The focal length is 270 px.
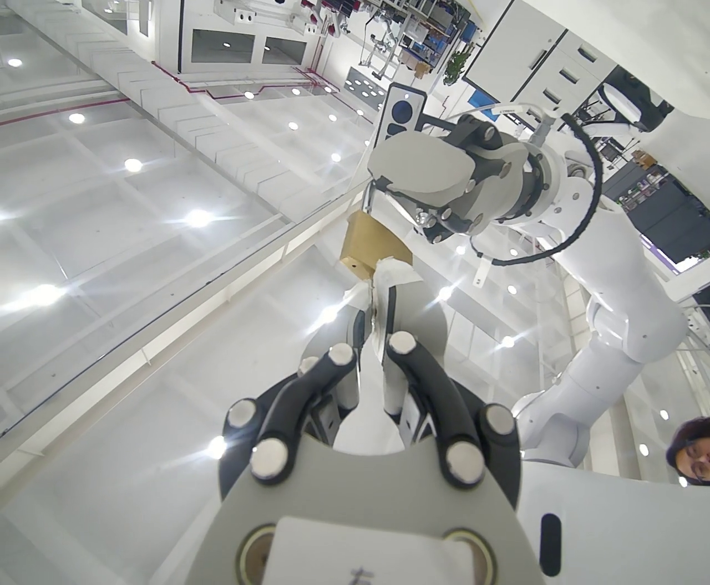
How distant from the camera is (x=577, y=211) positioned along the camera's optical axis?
0.246m

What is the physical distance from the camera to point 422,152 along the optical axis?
149mm

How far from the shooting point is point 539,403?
0.531m

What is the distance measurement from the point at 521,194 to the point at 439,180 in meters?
0.127

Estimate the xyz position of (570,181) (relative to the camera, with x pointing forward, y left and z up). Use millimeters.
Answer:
(231, -190, 94)

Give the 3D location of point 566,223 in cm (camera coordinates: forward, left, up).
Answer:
(25.7, -20.5, 6.2)

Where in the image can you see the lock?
(371, 241)

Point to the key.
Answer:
[374, 313]

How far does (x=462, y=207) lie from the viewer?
0.179 m

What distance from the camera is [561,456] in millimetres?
473

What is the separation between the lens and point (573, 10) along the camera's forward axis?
274 mm

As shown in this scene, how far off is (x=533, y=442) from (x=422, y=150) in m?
0.611

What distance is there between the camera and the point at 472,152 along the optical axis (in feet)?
0.518

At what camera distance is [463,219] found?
183mm
